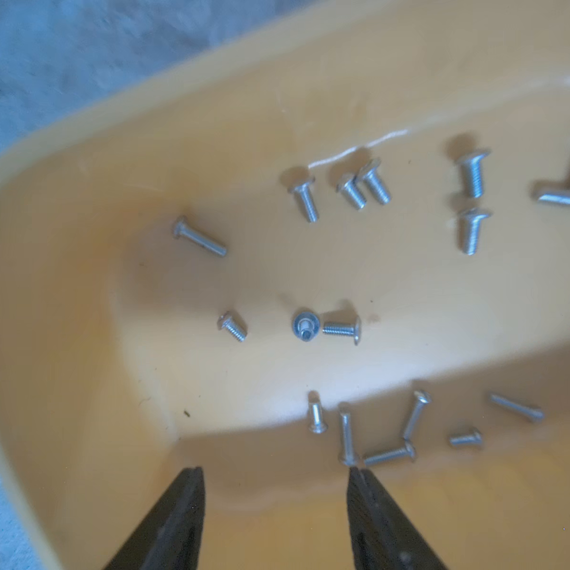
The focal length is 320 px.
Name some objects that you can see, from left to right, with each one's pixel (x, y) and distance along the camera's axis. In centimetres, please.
- silver metal screw: [181, 228], 13.0 cm
- silver metal screw: [226, 321], 13.8 cm
- silver metal screw: [303, 190], 12.5 cm
- silver metal screw: [306, 325], 13.6 cm
- silver metal screw: [317, 425], 14.6 cm
- silver metal screw: [346, 186], 12.4 cm
- silver metal screw: [348, 457], 14.6 cm
- silver metal screw: [354, 330], 13.3 cm
- silver metal screw: [367, 175], 12.1 cm
- silver metal screw: [470, 219], 12.4 cm
- silver metal screw: [470, 163], 11.9 cm
- silver metal screw: [473, 437], 14.1 cm
- silver metal screw: [535, 414], 13.7 cm

